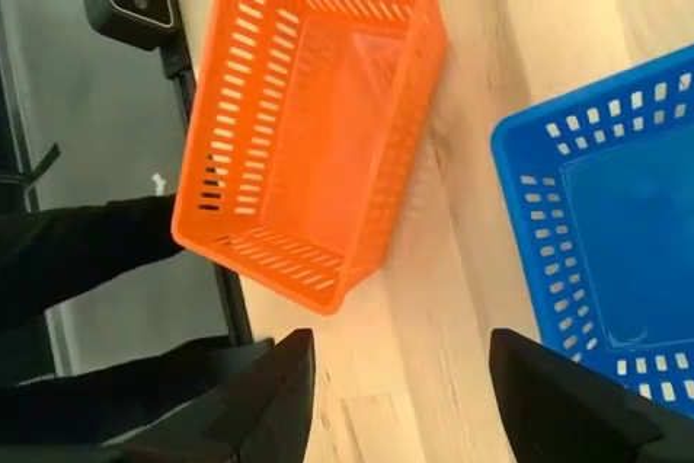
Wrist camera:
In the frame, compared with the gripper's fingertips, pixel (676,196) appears higher.
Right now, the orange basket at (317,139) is 7.6 in from the gripper tips.
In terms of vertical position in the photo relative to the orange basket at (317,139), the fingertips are further down.
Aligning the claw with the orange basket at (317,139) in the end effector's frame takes 1.5 in to the left and 1.1 in up.
